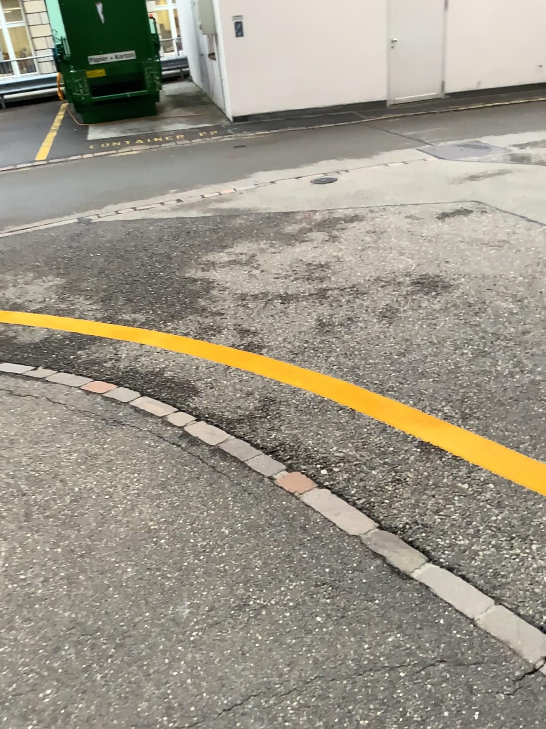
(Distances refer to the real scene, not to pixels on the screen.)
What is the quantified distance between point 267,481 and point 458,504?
2.20 ft

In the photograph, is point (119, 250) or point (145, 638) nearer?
point (145, 638)

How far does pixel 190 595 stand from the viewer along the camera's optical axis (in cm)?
178

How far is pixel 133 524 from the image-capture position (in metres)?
2.07

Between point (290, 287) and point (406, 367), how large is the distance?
1301mm

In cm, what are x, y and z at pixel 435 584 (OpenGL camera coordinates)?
(47, -65, -173)

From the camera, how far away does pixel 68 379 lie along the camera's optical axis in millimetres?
3068

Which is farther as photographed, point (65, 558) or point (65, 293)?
point (65, 293)

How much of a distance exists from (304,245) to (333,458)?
2.68 m

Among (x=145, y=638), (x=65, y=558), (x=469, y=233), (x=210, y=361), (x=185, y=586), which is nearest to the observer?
(x=145, y=638)

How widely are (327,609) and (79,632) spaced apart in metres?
0.70

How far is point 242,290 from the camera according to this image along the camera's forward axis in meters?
3.98

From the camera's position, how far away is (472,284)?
12.0ft

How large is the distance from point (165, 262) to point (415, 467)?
118 inches

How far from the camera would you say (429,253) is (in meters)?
4.25

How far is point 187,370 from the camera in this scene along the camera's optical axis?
3.07m

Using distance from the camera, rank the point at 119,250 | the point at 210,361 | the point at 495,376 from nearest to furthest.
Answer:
the point at 495,376
the point at 210,361
the point at 119,250

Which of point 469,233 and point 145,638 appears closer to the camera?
point 145,638

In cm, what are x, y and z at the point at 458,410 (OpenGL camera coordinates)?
(78, -22, -250)

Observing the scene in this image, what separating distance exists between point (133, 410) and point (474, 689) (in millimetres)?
1794

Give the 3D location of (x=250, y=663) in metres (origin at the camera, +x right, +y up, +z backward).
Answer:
(-0.06, -0.80, -1.57)

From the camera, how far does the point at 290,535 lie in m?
1.95

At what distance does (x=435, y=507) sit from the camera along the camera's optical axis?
204 cm
